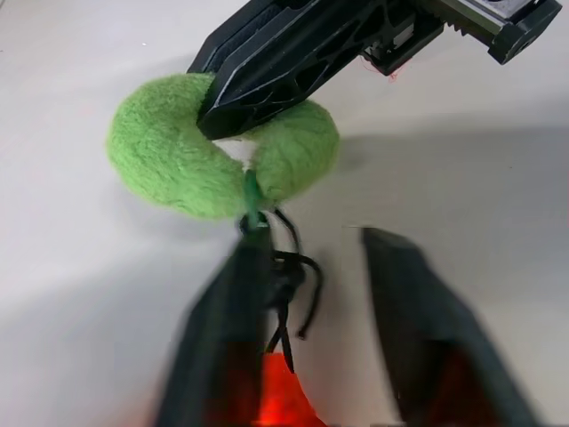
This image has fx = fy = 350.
What's the camera depth reading for the surface at (187,188)? Use inches.

3.9 inches

The surface at (346,54) vs the surface at (134,259), which is nearer the lens?

the surface at (346,54)

How far does the camera sit from the surface at (199,72)? Use inches.

4.5 inches

Which is at a greater distance from the camera, the surface at (377,161) or the surface at (307,156)?

the surface at (377,161)

What's the depth to the surface at (235,183)? Use inches.

4.0 inches

